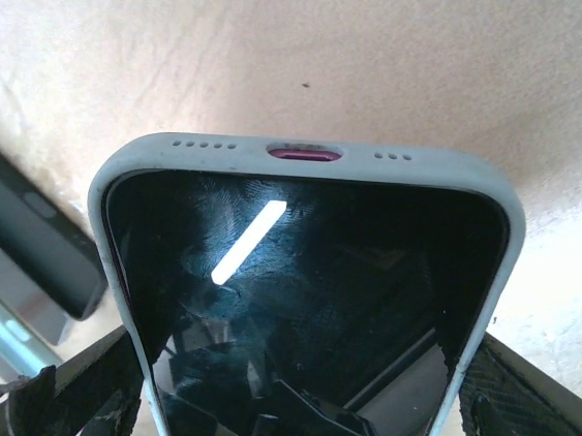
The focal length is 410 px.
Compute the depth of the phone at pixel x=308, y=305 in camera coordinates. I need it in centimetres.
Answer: 8
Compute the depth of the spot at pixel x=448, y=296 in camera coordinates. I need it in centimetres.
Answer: 8
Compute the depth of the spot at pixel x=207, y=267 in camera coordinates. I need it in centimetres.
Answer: 8
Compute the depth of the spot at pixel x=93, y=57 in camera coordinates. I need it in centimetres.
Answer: 15
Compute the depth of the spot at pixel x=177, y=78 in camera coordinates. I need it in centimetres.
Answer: 14
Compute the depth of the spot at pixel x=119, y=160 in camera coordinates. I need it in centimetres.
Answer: 7
